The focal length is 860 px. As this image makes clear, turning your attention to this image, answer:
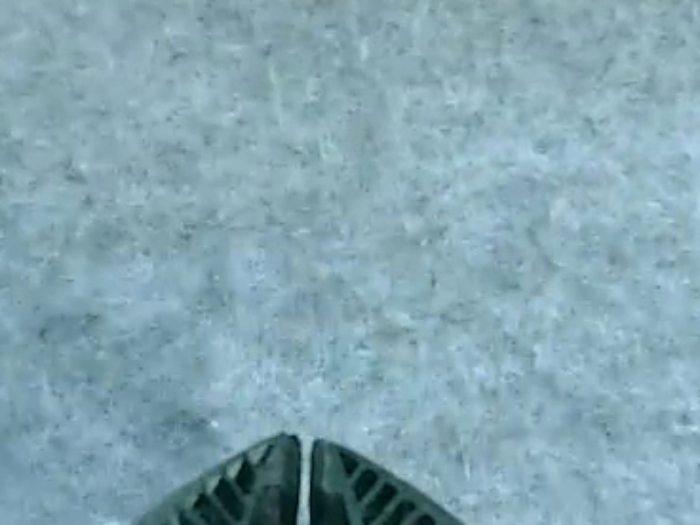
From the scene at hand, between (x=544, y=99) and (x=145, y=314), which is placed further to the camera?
(x=544, y=99)

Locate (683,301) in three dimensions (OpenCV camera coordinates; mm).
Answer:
(77, 9, 197)

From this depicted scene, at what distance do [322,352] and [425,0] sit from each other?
0.108 metres

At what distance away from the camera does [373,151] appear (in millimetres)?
213

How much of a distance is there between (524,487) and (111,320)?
0.313 ft

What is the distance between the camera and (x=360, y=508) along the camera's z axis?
108 mm

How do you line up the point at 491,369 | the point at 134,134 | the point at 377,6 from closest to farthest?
the point at 491,369, the point at 134,134, the point at 377,6

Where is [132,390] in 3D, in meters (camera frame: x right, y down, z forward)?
(-0.046, 0.027, 0.181)

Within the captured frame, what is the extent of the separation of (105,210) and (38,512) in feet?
0.229

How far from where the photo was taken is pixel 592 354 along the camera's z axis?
19.0cm

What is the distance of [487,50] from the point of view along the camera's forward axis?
9.08 inches

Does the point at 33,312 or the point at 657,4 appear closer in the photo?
the point at 33,312

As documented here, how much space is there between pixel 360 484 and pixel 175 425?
0.242 feet

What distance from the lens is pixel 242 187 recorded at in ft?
0.677

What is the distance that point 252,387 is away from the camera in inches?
7.17

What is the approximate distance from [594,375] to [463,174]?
0.192 feet

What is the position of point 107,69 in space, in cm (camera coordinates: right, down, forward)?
(-6.1, -4.9, 22.1)

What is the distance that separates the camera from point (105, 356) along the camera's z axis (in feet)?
0.605

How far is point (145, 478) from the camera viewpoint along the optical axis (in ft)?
0.566

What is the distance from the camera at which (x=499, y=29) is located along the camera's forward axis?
0.234 meters

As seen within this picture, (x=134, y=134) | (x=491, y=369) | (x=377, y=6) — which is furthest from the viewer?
(x=377, y=6)

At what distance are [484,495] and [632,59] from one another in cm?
12.7

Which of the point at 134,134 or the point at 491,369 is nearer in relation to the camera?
the point at 491,369
